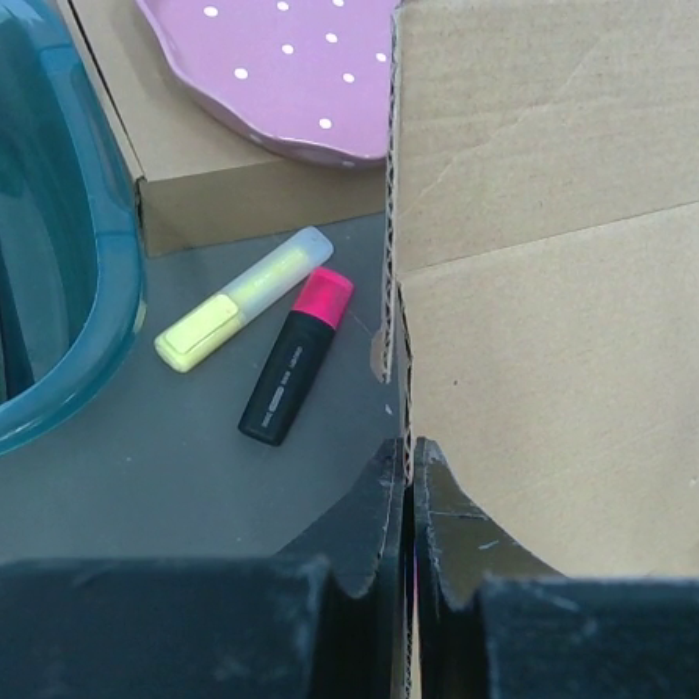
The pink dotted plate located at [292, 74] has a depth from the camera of 33 cm.
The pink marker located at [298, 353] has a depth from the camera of 33 cm.
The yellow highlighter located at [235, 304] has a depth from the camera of 33 cm.
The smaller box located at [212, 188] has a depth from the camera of 31 cm.
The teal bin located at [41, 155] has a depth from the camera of 32 cm.
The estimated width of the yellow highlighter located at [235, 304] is 2 cm.
